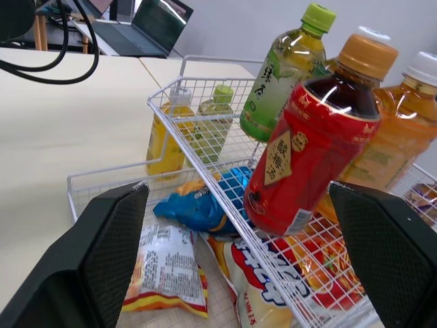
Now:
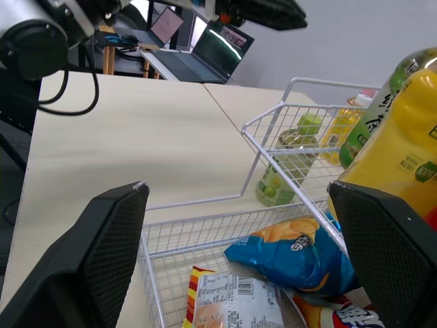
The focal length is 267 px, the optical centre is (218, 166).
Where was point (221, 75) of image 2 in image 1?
[163, 47]
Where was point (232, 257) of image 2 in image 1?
[158, 213]
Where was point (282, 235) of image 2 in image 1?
[191, 188]
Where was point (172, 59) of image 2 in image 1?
[110, 31]
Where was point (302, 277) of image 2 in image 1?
[203, 218]
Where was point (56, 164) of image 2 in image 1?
out of view
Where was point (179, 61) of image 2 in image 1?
[117, 33]
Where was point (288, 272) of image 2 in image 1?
[193, 216]
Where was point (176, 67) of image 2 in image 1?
[115, 40]
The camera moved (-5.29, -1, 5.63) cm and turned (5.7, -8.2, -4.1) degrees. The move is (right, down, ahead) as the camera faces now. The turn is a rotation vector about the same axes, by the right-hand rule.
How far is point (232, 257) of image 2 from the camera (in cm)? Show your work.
Match in image 1: (158, 213)
Lens distortion: small
Without the rotation = (158, 213) rotated by (-5.7, 8.2, 4.1) degrees = (192, 236)
Shift in x = 192 - 232 = -40 px
Pixels from centre = 192 - 218 = -26 px
Depth = (focal length × move right - pixels from centre × move ahead) / shift = (267 × (-5.29) - (-26) × 5.63) / (-40) = (-1412.43 - (-146.38)) / (-40) = -1266.05 / (-40) = 31.7 cm
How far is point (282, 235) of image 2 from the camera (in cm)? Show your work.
Match in image 1: (191, 188)
Lens distortion: small
Without the rotation = (191, 188) rotated by (-5.7, 8.2, 4.1) degrees = (227, 214)
Shift in x = 227 - 282 = -55 px
Pixels from centre = 227 - 218 = 9 px
Depth = (focal length × move right - pixels from centre × move ahead) / shift = (267 × (-5.29) - 9 × 5.63) / (-55) = (-1412.43 - 50.67) / (-55) = -1463.1 / (-55) = 26.6 cm
